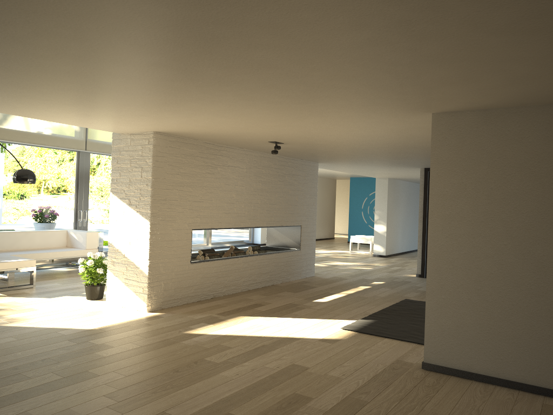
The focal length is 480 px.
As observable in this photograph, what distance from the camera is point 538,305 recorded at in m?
3.23

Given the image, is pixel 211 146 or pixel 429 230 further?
pixel 211 146

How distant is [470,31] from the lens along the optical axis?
6.44ft

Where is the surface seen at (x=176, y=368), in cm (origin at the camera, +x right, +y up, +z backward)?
(-72, -121, -348)

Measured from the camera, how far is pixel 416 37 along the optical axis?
2054mm

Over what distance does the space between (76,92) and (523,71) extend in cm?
284

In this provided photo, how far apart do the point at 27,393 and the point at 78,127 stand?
22.3 ft

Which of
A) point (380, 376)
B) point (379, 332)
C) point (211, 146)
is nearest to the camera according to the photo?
point (380, 376)

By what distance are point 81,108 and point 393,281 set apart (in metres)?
5.72

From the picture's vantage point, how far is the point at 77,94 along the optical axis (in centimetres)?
344

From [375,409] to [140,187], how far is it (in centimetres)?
347

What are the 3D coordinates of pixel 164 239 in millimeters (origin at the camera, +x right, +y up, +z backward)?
(-1247, -420, -5328)

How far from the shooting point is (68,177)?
8.81 meters

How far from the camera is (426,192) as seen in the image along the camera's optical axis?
8.49 m

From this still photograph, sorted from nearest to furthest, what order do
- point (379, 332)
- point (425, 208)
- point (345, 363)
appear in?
point (345, 363), point (379, 332), point (425, 208)

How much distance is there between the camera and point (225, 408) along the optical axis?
2.83 m

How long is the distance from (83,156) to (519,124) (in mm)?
7795

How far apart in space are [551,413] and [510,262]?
3.16 feet

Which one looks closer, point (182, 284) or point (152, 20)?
point (152, 20)

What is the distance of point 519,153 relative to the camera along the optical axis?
3314mm

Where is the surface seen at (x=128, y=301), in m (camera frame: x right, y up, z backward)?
(-1.65, -1.11, -5.33)

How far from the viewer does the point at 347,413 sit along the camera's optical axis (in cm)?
282

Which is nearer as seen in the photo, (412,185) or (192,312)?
(192,312)
